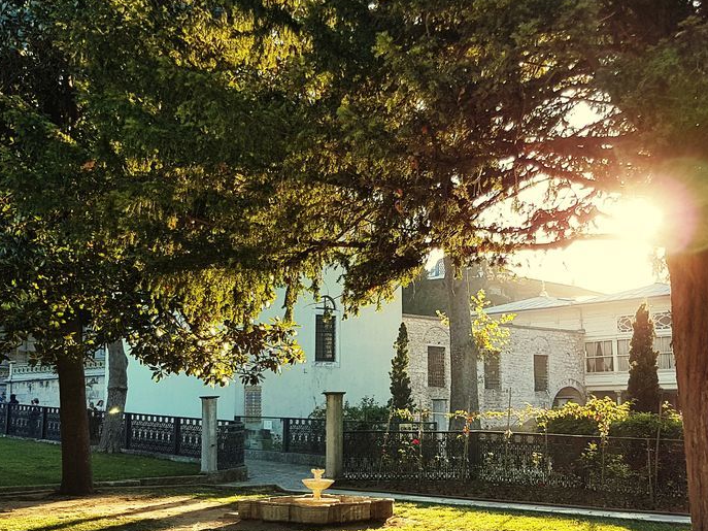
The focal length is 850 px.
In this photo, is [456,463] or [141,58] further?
[456,463]

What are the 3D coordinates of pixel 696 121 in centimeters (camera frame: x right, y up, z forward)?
(290, 122, 719)

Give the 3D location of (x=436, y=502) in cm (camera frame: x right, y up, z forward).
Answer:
(151, -435, 1541)

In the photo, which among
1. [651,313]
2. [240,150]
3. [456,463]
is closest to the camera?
[240,150]

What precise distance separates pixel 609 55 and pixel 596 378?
40.5 m

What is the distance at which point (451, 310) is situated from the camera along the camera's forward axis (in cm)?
2653

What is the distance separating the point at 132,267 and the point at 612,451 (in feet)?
30.4

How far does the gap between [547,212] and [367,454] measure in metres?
10.7

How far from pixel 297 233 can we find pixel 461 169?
249 cm

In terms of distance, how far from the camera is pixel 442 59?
799cm

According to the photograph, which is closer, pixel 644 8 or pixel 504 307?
pixel 644 8

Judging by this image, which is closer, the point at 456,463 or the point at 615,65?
the point at 615,65

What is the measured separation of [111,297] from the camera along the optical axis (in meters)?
13.5

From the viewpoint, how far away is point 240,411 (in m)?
32.5

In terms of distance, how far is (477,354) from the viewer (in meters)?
27.7

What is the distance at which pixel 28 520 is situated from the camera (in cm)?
1214

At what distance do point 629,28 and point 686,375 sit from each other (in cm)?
386

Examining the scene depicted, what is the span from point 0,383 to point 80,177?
35235 mm

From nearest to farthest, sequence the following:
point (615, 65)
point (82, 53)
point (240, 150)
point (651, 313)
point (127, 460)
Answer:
point (615, 65)
point (240, 150)
point (82, 53)
point (127, 460)
point (651, 313)

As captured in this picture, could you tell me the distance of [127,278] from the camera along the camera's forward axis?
43.6 ft

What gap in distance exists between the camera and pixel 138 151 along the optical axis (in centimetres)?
945

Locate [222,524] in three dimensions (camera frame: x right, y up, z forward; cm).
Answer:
(-187, -367, 1199)

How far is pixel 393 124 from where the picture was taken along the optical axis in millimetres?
8583
